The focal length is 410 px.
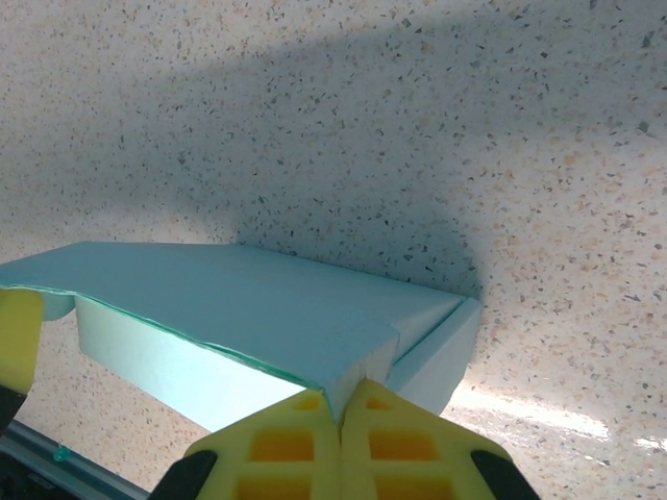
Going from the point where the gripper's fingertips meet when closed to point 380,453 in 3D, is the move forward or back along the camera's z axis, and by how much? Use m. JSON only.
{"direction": "back", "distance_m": 0.022}

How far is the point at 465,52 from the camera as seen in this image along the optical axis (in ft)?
0.603

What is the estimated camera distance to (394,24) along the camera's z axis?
0.646ft

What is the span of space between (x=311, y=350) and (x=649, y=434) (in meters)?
0.168

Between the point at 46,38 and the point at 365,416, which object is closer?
the point at 365,416

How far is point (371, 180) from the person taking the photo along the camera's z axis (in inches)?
8.41

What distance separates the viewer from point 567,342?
0.592ft

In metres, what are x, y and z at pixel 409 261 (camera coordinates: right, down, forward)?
(0.038, 0.004, 0.210)

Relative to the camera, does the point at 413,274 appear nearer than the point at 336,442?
No

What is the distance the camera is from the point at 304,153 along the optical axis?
23.0 centimetres

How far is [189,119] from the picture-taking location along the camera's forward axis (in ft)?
0.880

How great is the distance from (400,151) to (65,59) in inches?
11.53

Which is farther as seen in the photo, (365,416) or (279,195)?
(279,195)

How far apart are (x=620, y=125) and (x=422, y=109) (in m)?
0.082

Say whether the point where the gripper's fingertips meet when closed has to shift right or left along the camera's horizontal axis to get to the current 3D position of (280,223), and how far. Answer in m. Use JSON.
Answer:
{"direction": "left", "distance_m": 0.034}

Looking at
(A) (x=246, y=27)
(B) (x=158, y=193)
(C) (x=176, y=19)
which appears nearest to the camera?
(A) (x=246, y=27)

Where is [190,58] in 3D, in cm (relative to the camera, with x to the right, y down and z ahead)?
(-9.3, -12.6, 26.0)

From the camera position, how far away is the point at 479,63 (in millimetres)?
182

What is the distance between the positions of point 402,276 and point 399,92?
0.303 ft

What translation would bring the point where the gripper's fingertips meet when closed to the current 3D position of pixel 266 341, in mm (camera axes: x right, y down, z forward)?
(-18, -14, 5)

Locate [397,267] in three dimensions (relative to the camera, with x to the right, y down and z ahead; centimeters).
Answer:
(3.3, 0.7, 21.4)

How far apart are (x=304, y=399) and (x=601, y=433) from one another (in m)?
0.166

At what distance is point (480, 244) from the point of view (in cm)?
19.2

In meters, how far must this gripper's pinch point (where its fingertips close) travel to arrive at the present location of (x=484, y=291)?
0.124

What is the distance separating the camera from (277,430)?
0.071 metres

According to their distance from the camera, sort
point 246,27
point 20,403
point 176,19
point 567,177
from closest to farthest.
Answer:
1. point 20,403
2. point 567,177
3. point 246,27
4. point 176,19

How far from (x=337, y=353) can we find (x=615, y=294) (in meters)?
0.141
